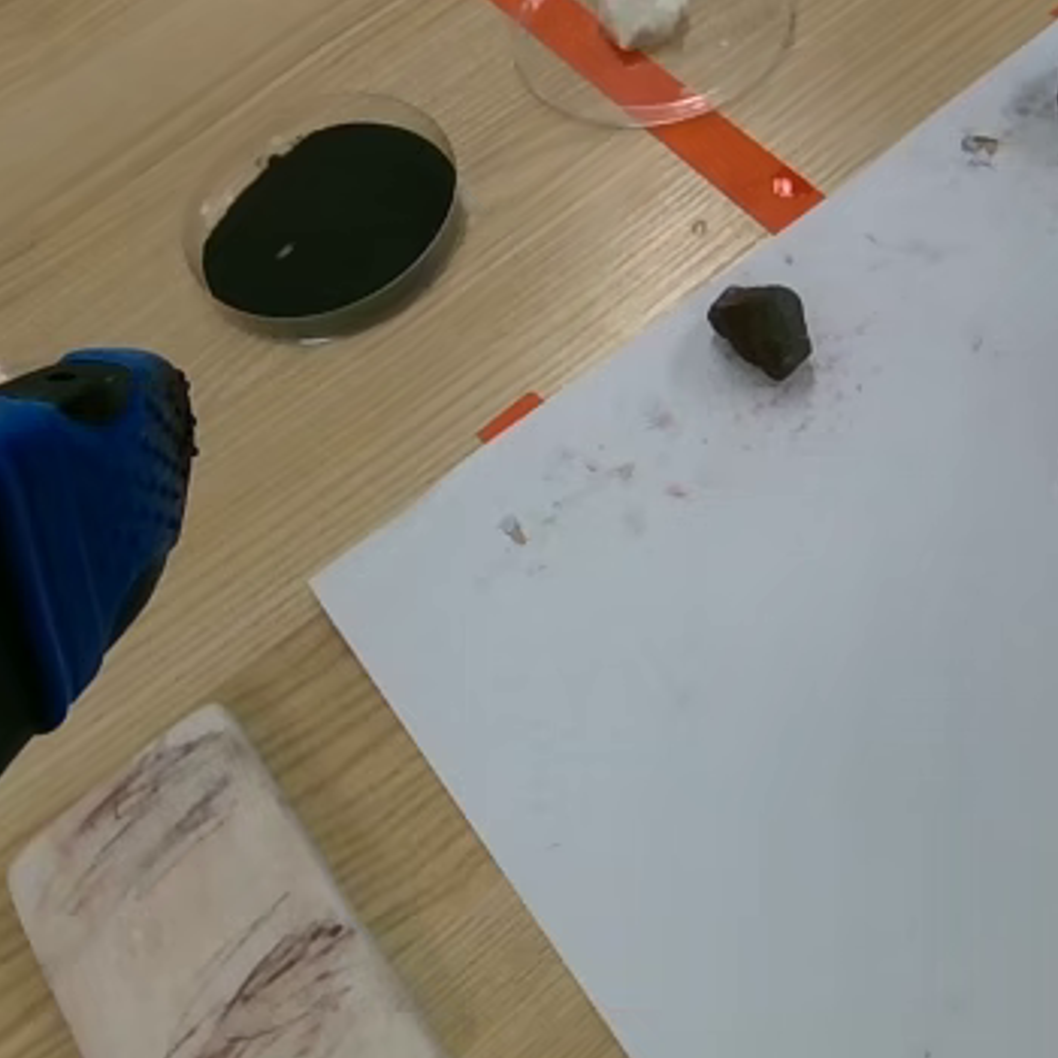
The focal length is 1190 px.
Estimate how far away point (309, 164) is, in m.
0.387
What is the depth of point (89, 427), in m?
0.096
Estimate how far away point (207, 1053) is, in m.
0.243
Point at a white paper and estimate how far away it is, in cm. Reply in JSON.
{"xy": [968, 690], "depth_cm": 26.5}
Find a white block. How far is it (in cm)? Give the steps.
Location: (231, 959)
Edges: (81, 1054), (339, 891)
Size in the image = sqrt((339 - 81)**2 + (1054 - 891)**2) = 305 px
True size ~ 6.3 cm
Depth = focal length * true size / size in the image = 1190 * 6.3 / 305 = 24.6 cm
